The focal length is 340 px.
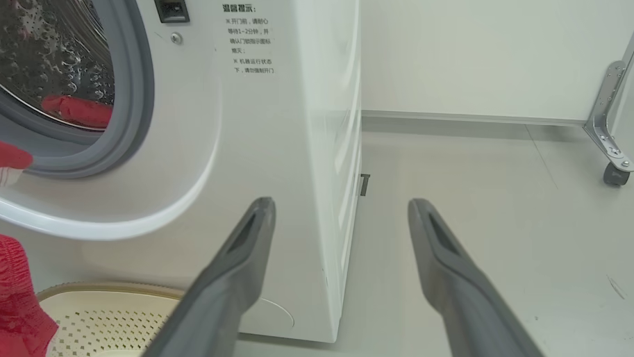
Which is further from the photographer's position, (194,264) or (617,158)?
(617,158)

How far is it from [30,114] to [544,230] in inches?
33.59

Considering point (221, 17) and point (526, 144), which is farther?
point (526, 144)

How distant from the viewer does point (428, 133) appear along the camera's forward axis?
965 mm

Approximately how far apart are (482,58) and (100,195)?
2.670 feet

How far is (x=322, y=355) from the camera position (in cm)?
49.7

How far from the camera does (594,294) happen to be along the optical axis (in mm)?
536

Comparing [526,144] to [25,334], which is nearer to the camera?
[25,334]

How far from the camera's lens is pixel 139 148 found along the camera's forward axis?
33.1cm

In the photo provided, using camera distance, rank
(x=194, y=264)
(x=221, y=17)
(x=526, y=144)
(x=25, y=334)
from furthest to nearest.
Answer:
1. (x=526, y=144)
2. (x=194, y=264)
3. (x=25, y=334)
4. (x=221, y=17)

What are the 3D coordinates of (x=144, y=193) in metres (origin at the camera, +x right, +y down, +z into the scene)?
(-0.185, 0.016, 0.370)

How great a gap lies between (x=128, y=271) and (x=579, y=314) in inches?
26.08

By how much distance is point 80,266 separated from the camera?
0.459 m

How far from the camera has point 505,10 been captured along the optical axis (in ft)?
2.367

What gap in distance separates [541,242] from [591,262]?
0.084 metres

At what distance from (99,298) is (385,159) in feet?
2.174

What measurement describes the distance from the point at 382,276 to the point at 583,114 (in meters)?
0.693

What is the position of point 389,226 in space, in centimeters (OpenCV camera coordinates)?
(14.6, 9.9, 69.1)

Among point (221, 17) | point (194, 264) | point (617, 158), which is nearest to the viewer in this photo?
point (221, 17)

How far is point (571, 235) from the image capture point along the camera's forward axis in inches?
25.08

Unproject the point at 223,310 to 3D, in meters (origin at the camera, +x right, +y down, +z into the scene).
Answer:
(-0.019, 0.026, 0.069)

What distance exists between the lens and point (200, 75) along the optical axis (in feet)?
0.875

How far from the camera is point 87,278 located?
0.476 meters
